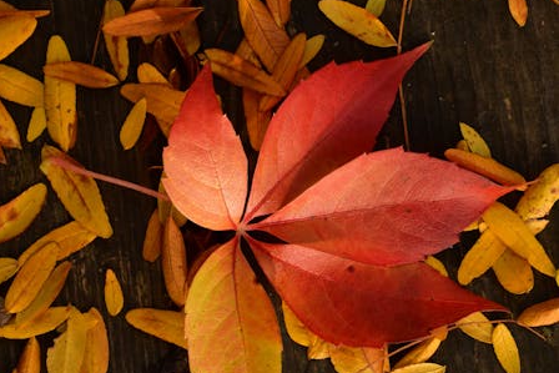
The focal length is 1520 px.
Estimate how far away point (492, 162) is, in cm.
42.2
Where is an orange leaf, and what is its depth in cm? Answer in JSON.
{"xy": [237, 336], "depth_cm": 38.9}
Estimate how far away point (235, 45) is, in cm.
42.7
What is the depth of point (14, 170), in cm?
43.0
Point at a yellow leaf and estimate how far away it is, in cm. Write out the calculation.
Pixel: (60, 99)
Opposite edges: (55, 35), (65, 150)
Size in the image = sqrt((65 - 55)^2 + (150 - 35)^2) = 115 px
Physical size ≈ 3.2 cm
Distance from the camera = focal length * physical size / size in the image = 1520 * 3.2 / 115 = 42.3 cm
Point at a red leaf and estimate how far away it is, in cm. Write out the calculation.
Pixel: (386, 208)
Opposite edges: (253, 226), (508, 191)
Size in the image = sqrt((508 - 253)^2 + (226 - 191)^2) = 257 px
Physical size ≈ 6.5 cm
Distance from the camera = focal length * physical size / size in the image = 1520 * 6.5 / 257 = 38.4 cm
